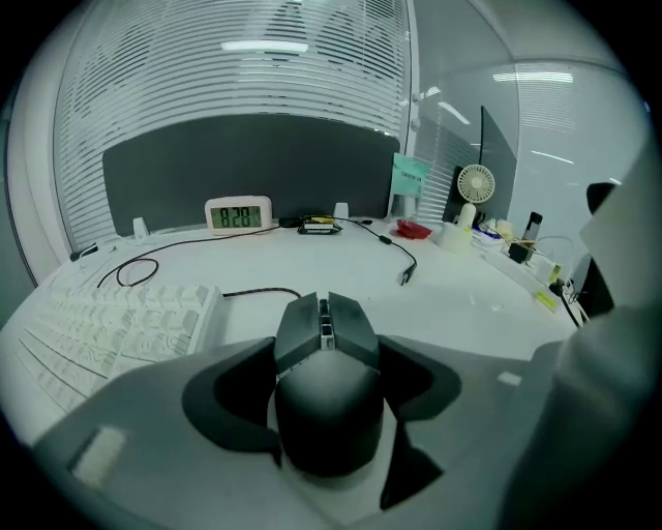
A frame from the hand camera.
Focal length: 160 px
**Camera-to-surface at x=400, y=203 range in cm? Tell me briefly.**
Approximately 43.5cm.

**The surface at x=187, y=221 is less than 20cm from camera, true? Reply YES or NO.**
NO

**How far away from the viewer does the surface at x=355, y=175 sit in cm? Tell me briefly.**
36.5cm or so.

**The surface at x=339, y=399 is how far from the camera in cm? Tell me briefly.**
Somewhere near 6.4cm.

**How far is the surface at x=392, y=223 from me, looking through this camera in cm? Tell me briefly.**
Roughly 44.7cm.

